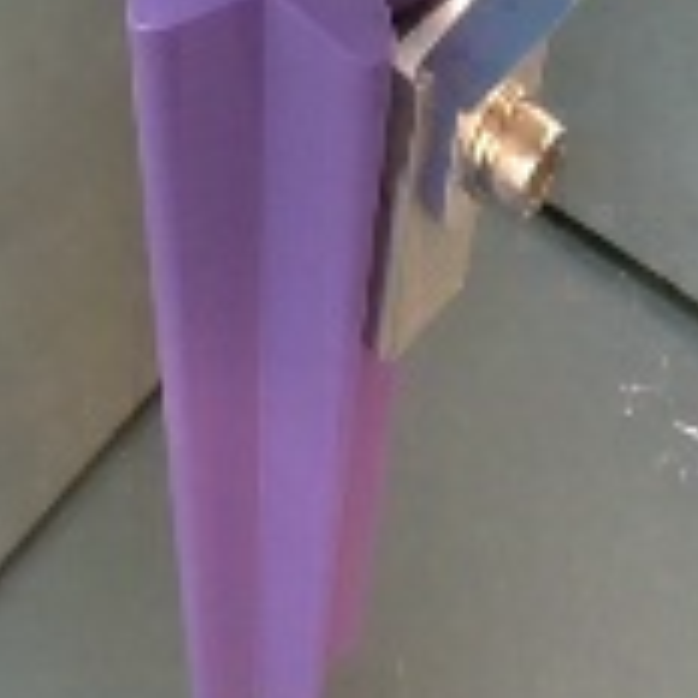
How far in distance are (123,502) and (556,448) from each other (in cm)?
17.0

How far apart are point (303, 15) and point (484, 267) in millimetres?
313

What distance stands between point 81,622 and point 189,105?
25.1cm

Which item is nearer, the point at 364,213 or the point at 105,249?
the point at 364,213

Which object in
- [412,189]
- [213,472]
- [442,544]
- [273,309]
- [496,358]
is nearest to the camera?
[412,189]

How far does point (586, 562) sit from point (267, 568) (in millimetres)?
192

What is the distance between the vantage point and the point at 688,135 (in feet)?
1.34

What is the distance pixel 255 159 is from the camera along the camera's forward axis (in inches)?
5.26

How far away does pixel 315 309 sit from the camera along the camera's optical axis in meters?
0.15

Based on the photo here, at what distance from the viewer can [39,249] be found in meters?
0.35

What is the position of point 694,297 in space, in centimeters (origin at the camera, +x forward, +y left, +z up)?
(40.7, -14.3, 1.5)

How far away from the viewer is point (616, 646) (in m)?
0.34

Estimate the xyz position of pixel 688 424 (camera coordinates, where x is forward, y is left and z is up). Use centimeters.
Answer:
(38.2, -13.2, -2.3)

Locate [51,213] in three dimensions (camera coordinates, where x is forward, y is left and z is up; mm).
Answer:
(358, 115, 39)

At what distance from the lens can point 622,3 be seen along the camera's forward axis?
16.40 inches

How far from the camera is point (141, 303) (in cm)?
38.1

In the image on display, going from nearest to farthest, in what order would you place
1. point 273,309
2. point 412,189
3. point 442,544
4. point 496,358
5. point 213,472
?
1. point 412,189
2. point 273,309
3. point 213,472
4. point 442,544
5. point 496,358

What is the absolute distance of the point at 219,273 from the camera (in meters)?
0.14

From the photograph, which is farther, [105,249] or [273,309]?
[105,249]

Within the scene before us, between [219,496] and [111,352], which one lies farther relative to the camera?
[111,352]

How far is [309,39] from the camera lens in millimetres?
118

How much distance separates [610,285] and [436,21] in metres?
0.32

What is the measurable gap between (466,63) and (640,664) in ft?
0.84
